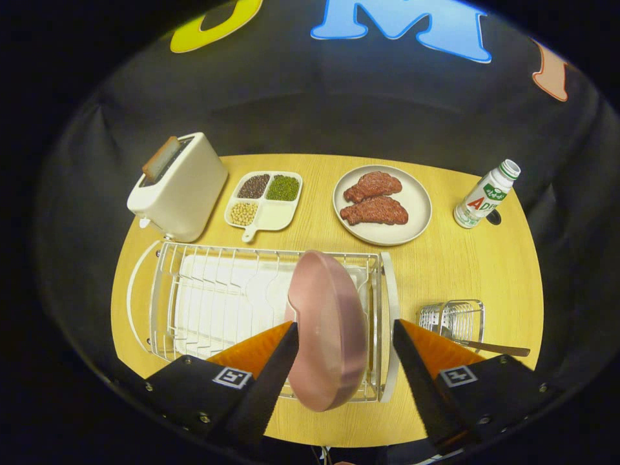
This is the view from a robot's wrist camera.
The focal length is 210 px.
Give me the range from the camera to the divided tray located at (264, 200).
0.438 metres.
In the actual world, the bottle located at (485, 194) is how far from the white toaster located at (177, 189)?
0.552 metres.
From where this photo was taken, how far away is point (259, 257)?
0.377 metres.
